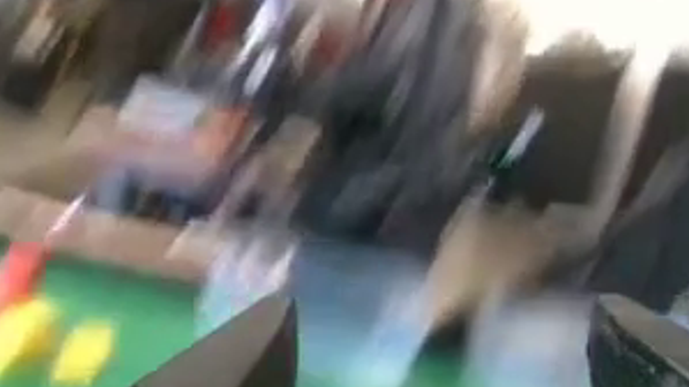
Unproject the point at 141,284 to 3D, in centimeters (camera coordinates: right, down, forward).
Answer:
(-20.3, 9.2, 76.2)

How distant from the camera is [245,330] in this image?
9.2 centimetres

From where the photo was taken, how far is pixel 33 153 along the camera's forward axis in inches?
161.35

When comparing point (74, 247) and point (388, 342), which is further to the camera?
point (74, 247)

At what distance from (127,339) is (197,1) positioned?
336.4cm

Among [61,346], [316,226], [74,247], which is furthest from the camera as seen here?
[74,247]

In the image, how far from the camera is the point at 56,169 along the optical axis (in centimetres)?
402.6

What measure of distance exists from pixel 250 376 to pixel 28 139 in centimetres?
437.2

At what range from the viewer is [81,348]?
0.57 meters

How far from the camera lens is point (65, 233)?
0.82 metres

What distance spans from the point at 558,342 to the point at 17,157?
3.86 m

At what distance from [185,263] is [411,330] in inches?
12.03

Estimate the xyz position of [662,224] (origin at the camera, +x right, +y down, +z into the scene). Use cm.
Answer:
(32.8, 3.2, 75.1)

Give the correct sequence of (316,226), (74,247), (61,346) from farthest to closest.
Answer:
(74,247), (316,226), (61,346)

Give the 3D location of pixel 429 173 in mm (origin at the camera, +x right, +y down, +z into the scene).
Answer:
(73, -16, 630)

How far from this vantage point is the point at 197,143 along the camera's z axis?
71.18 inches

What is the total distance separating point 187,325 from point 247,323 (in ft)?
2.05

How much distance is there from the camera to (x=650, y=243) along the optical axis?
760mm

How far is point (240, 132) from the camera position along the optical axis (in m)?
1.85

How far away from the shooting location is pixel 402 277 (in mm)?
731

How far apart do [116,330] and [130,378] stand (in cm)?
8.8

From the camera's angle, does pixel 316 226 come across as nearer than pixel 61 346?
No
